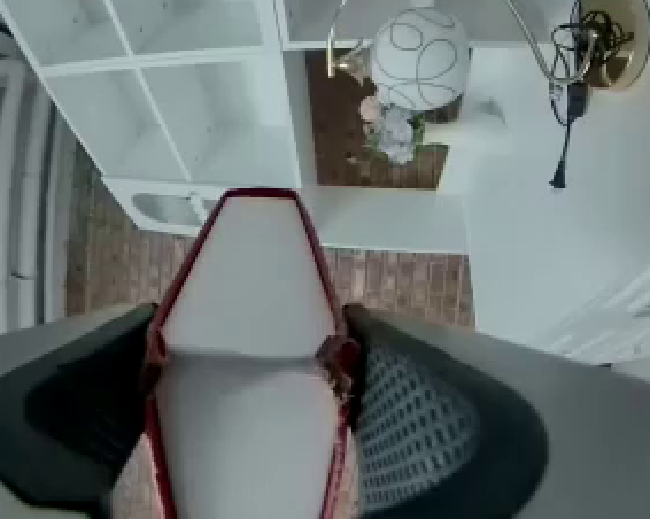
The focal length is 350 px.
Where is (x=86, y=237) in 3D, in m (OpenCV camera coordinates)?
(-1.215, -0.039, 1.566)

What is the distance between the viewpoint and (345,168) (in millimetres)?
1354

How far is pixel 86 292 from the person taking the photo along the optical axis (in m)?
1.627

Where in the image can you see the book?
(246, 419)

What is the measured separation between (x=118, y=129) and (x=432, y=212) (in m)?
1.106

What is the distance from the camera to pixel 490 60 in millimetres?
757

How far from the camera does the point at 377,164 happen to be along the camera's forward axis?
134.3cm

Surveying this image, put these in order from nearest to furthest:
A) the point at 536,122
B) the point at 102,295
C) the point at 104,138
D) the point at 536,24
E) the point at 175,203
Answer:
1. the point at 536,24
2. the point at 536,122
3. the point at 104,138
4. the point at 175,203
5. the point at 102,295

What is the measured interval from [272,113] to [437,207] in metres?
0.646

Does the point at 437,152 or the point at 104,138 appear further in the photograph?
the point at 437,152

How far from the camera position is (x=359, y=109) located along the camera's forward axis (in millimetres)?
1302

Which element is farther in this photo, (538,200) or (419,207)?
(419,207)

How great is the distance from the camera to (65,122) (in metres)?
1.346

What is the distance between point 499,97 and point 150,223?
1.206m

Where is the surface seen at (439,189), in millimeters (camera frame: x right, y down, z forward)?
(405, -226, 1216)

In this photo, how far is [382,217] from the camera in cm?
121.0

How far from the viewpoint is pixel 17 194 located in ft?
3.968

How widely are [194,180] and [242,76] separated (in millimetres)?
345
